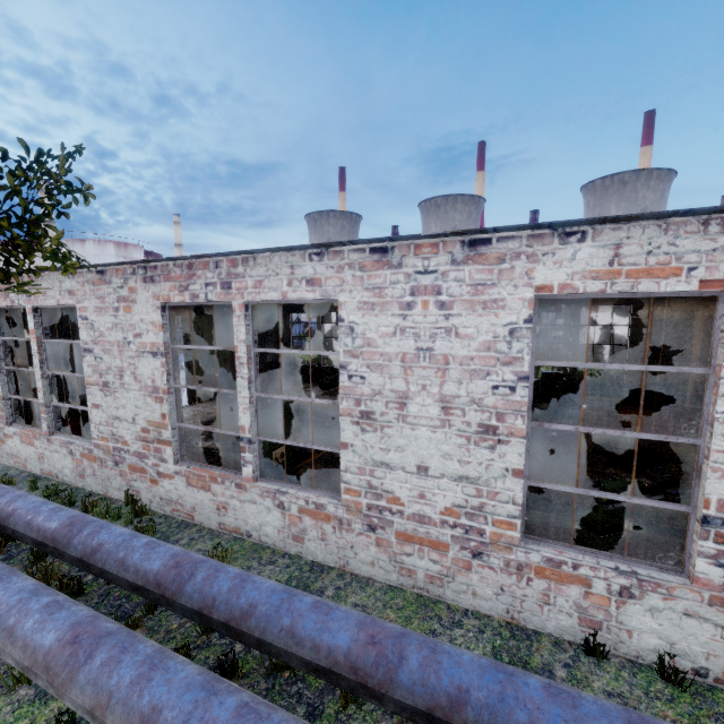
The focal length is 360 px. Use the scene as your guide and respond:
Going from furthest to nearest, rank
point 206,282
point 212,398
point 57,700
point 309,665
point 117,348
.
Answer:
point 212,398 → point 117,348 → point 206,282 → point 57,700 → point 309,665

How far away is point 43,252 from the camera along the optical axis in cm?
448

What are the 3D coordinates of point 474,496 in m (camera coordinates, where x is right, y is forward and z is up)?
(1.49, 4.79, -1.77)

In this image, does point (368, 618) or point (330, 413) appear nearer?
point (368, 618)

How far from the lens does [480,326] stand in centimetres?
448

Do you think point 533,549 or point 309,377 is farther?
point 309,377

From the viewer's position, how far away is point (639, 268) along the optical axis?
377cm

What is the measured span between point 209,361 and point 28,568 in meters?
11.5

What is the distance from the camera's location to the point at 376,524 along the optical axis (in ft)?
17.9

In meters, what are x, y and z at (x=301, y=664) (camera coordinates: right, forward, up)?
(-0.54, 3.25, -2.72)

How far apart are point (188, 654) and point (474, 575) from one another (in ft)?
11.7

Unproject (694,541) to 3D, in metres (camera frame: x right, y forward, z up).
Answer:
(3.64, 3.96, -1.96)

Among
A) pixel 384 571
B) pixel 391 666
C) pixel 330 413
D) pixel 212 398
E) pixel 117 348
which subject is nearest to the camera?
pixel 391 666

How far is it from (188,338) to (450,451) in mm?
14031

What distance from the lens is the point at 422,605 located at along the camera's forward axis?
16.7 ft

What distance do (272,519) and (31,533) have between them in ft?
10.8

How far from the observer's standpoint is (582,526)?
17.5ft

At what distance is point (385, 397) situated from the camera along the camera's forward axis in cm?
512

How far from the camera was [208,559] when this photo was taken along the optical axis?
4.21 meters

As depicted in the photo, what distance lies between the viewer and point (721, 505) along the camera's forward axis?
12.3 feet

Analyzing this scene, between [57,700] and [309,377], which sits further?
[309,377]

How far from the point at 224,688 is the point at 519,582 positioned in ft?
12.0

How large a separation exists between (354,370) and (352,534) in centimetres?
260
